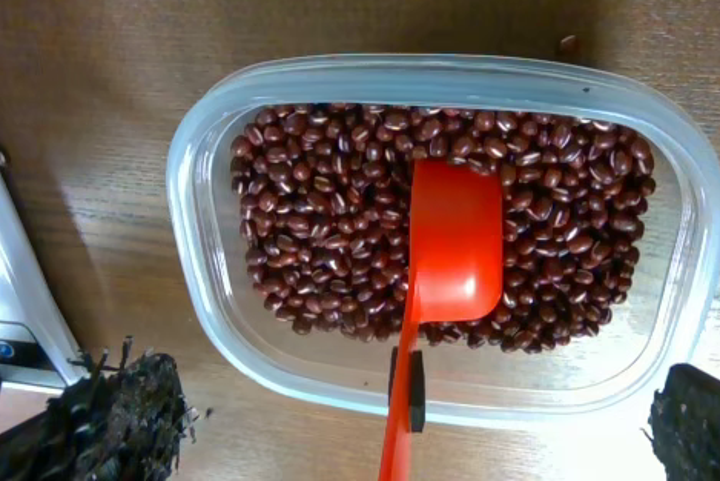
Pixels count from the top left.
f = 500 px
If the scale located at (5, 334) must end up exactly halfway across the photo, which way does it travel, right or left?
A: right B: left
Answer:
A
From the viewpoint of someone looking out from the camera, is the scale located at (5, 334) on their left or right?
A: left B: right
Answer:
A
